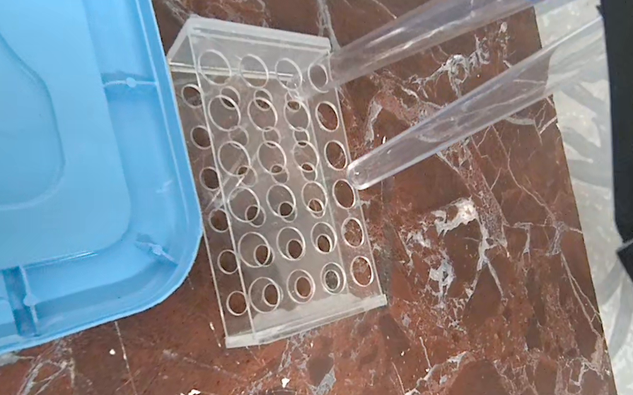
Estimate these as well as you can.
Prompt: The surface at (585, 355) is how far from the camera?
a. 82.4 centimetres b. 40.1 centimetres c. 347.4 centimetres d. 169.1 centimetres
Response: b.

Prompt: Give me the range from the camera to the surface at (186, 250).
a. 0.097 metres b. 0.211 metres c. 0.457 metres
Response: b.

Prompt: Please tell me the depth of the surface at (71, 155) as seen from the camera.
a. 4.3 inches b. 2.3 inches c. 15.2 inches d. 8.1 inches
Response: d.

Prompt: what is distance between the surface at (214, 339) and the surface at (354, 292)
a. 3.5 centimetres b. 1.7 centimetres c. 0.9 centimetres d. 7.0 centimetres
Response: d.

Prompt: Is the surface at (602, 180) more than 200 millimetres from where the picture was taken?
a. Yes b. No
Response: a.

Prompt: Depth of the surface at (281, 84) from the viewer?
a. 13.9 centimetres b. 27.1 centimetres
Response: b.

